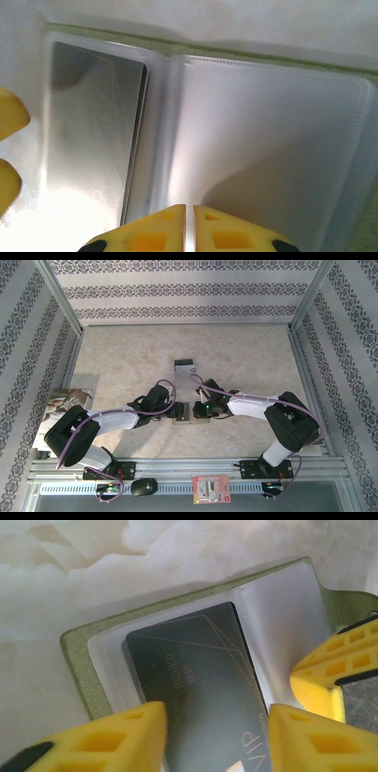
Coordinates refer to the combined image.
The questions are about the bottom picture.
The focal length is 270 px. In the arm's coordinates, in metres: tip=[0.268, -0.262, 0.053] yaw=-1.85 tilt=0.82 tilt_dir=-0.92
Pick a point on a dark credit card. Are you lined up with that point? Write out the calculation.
Dark credit card: pixel (199, 670)
Going straight down, the gripper lands at: (172, 703)
Error right in the picture ≈ 0.014 m
Error up in the picture ≈ 0.014 m
Picture right, in the arm's axes = (cos(yaw), sin(yaw)) = (cos(-1.85), sin(-1.85)) = (-0.276, -0.961)
Picture up, in the arm's axes = (-sin(yaw), cos(yaw)) = (0.961, -0.276)
Move = error right · picture right + error up · picture up = 0.014 · (-0.276, -0.961) + 0.014 · (0.961, -0.276) = (0.010, -0.017) m
Goal = tip + move = (0.268, -0.262) + (0.010, -0.017) = (0.278, -0.279) m
Distance to move = √(0.010² + (-0.017)²) = 0.01972 m
Lined up (within 0.02 m)? 0.01972 < 0.02, so yes
